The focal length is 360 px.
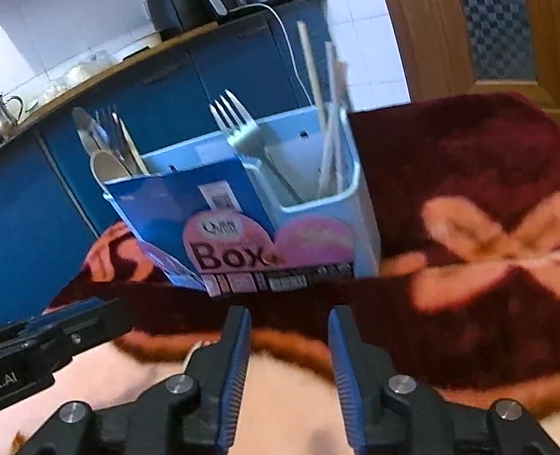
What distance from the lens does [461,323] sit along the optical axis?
18.2cm

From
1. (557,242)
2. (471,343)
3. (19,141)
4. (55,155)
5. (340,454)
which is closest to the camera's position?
(340,454)

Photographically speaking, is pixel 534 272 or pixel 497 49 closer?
pixel 534 272

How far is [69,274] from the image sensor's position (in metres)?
0.710

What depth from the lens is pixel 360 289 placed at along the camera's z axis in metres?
0.233

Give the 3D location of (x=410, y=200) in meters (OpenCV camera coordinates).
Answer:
(0.111, -0.023, 0.294)

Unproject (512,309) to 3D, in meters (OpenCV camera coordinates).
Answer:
(0.133, 0.048, 0.173)

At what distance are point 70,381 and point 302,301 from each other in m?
0.209

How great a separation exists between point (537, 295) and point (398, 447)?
0.165 meters

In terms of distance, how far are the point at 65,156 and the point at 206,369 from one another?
2.482ft

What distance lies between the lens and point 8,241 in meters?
0.590

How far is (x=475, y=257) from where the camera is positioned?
240 millimetres

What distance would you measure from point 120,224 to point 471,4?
1.322m

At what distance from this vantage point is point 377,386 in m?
0.081

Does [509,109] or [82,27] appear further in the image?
[82,27]

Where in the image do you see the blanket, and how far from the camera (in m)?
[521, 264], 0.196 m

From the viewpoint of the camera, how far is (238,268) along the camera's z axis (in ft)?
0.825

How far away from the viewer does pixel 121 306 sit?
0.569ft
